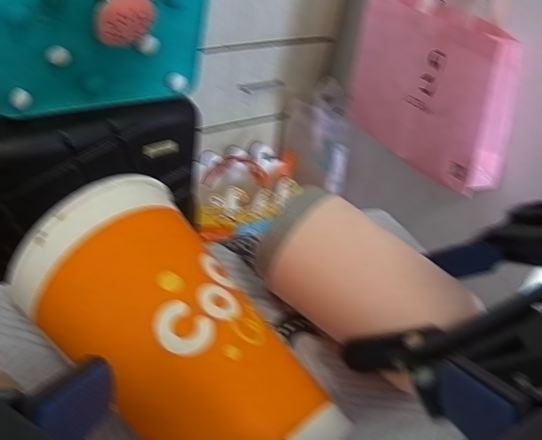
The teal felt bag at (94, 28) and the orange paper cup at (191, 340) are 54.2 cm apart.
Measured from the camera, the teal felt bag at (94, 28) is 59.2 cm away.
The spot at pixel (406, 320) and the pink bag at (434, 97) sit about 65.7 cm from each other.
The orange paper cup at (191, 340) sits 17.4 cm from the camera.
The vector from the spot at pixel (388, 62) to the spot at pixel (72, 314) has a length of 79.5 cm.
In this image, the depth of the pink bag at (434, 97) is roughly 79.7 cm.
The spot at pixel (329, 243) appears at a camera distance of 24.2 cm.
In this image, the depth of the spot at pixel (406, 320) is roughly 22.3 cm.
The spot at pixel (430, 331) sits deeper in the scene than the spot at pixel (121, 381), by 3.0 cm.
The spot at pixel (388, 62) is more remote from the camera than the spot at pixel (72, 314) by 67.7 cm.
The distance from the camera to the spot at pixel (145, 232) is 19.7 cm.
